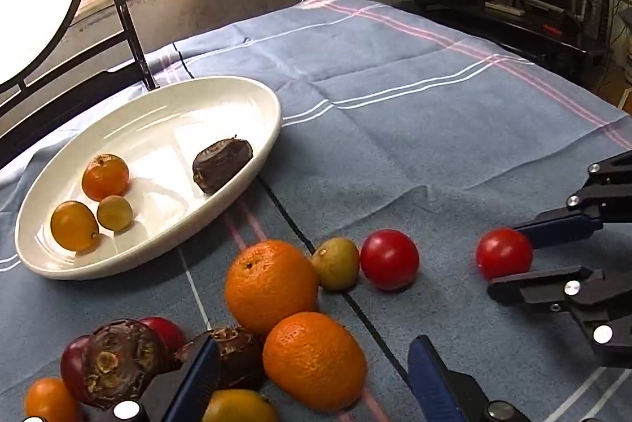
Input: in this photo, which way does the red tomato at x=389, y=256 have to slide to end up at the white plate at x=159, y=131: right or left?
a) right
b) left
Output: b) left
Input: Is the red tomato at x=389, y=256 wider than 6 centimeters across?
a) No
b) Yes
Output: a) No
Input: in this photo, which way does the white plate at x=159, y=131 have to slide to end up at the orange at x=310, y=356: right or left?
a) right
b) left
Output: a) right
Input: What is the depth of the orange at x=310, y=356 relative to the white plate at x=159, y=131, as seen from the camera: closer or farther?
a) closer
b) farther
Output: a) closer
